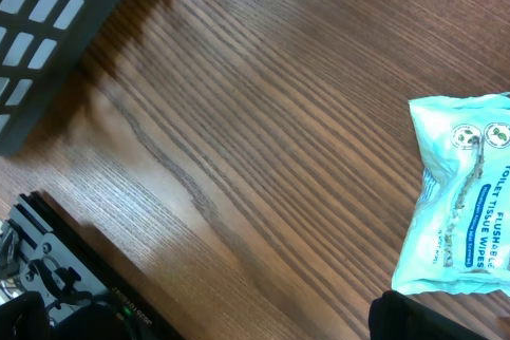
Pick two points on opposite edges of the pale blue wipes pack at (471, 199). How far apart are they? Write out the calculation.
True size ≈ 11.4 cm
Edges: (470, 293), (474, 97)
Apparent size = sqrt((474 - 470)^2 + (293 - 97)^2) = 196 px
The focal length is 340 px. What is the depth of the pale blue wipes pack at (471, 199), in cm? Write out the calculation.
Depth = focal length * true size / apparent size = 340 * 11.4 / 196 = 19.8 cm
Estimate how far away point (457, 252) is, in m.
0.196
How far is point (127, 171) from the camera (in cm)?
29.8
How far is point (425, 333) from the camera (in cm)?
7.5
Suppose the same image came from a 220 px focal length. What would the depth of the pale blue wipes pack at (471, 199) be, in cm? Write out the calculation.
Depth = focal length * true size / apparent size = 220 * 11.4 / 196 = 12.8 cm
